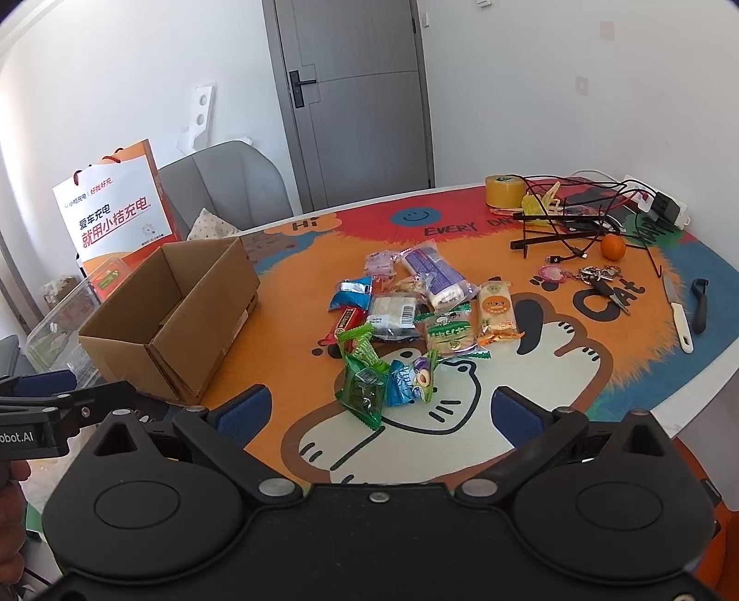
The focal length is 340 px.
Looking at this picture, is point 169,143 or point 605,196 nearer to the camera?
point 605,196

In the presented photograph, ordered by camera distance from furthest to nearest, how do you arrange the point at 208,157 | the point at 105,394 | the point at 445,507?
the point at 208,157, the point at 105,394, the point at 445,507

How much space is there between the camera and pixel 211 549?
37 millimetres

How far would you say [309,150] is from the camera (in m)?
1.911

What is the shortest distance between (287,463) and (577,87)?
1.087 meters

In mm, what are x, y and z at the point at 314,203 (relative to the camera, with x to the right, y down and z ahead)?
(-413, -646, 2116)

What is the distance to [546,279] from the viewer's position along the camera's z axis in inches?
16.98

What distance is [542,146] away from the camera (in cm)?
99.0

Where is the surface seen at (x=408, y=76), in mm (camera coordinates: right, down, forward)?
(176, -1383, 1760)

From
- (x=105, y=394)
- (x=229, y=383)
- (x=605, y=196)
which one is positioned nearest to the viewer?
(x=105, y=394)

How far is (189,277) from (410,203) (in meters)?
0.452

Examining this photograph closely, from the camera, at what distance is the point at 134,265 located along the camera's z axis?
53.3 cm

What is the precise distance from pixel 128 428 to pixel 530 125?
1.297 meters

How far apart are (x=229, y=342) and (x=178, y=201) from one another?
789mm

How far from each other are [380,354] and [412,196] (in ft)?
1.531

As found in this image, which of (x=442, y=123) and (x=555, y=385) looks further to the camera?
(x=442, y=123)

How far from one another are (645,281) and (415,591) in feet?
1.764

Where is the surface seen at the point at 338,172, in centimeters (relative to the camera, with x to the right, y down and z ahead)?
(-25.3, -82.5, 203.3)

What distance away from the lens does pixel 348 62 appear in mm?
1642

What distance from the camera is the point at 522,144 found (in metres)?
1.106

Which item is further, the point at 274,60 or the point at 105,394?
the point at 274,60

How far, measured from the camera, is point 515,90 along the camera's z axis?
101.1 cm

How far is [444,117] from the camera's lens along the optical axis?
1.718 meters
